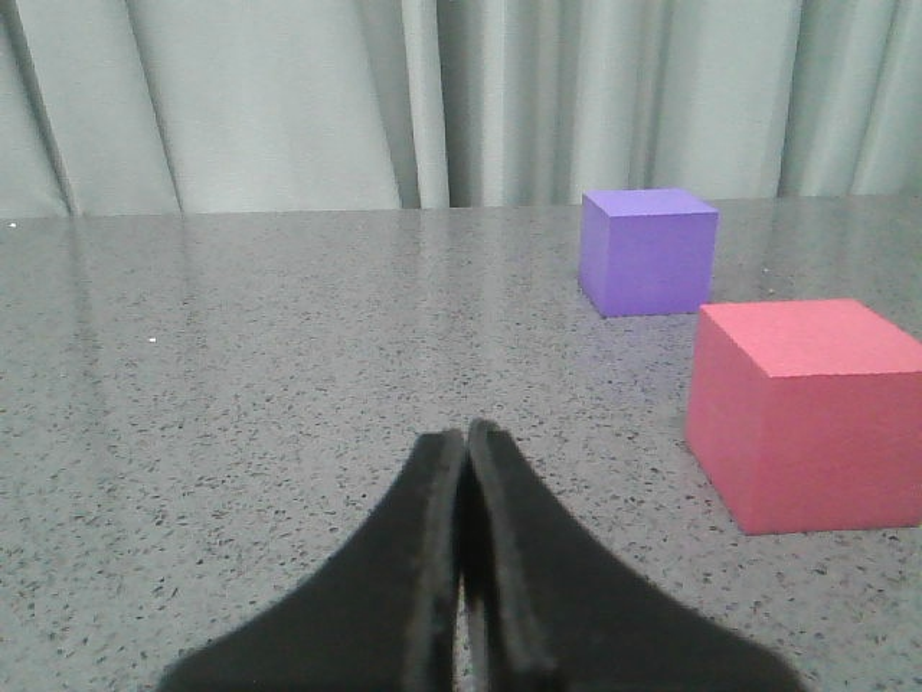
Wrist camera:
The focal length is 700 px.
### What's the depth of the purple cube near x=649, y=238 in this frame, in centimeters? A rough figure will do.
39 cm

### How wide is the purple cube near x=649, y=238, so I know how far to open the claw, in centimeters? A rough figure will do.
8 cm

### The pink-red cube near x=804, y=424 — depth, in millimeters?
217 mm

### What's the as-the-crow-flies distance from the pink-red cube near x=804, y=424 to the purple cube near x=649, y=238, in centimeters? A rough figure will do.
18 cm

